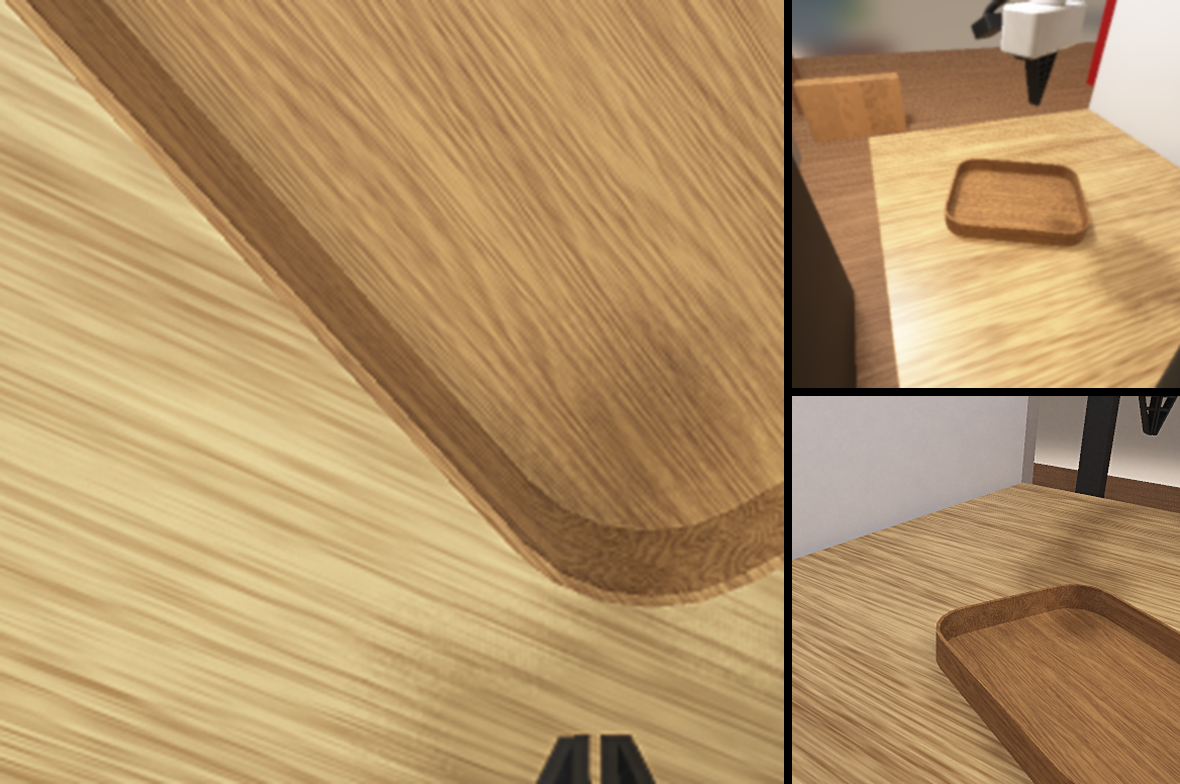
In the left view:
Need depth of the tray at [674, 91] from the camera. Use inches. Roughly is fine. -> Roughly 13 in
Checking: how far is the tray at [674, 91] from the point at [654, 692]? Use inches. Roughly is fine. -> Roughly 9 in
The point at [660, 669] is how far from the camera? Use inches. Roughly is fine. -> Roughly 17 in
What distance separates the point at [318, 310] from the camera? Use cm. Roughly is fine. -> Roughly 34 cm
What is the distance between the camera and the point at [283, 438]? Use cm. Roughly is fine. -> Roughly 40 cm
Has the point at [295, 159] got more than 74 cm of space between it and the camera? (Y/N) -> N
